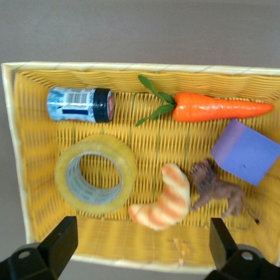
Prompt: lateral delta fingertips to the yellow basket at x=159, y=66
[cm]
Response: right: 1.0 centimetres

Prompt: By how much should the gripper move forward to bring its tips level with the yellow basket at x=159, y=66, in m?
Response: roughly 0.110 metres

